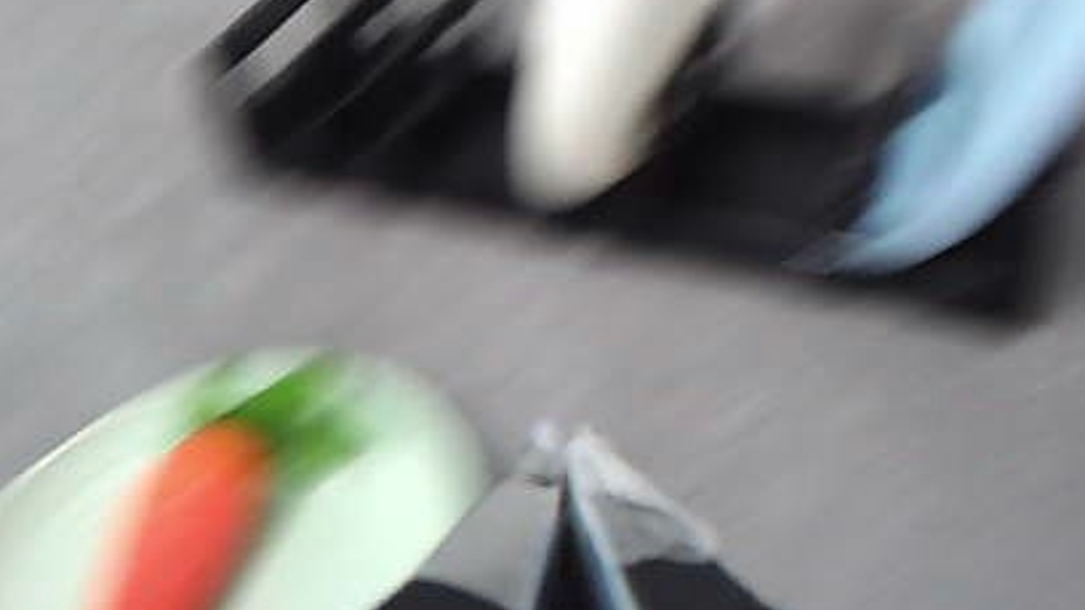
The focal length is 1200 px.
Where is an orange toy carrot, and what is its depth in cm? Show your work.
Location: (201, 512)
Edge pixels: (145, 484), (242, 558)
Size in pixels = sqrt((242 - 145)^2 + (558 - 484)^2) = 122 px
Physical size: about 4.6 cm
Distance = focal length * physical size / size in pixels = 1200 * 4.6 / 122 = 45.2 cm
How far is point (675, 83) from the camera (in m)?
0.535
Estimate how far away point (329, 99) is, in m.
0.617
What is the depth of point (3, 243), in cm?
62.6
